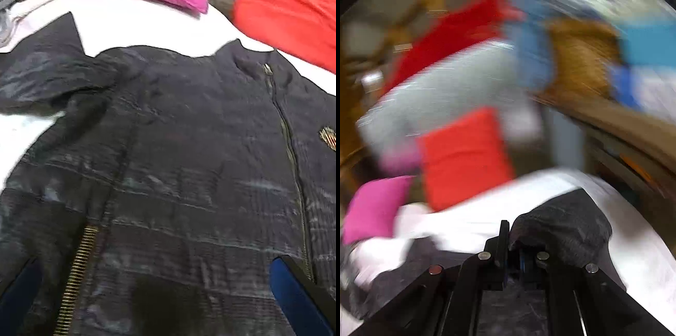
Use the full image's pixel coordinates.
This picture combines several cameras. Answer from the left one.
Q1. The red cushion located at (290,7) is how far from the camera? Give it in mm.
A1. ~614 mm

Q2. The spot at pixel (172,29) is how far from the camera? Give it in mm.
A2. ~470 mm

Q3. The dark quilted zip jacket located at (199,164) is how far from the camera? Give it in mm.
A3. ~239 mm

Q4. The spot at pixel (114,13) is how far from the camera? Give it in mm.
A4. ~468 mm

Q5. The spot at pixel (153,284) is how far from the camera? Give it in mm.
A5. ~158 mm

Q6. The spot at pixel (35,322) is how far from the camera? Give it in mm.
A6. ~126 mm

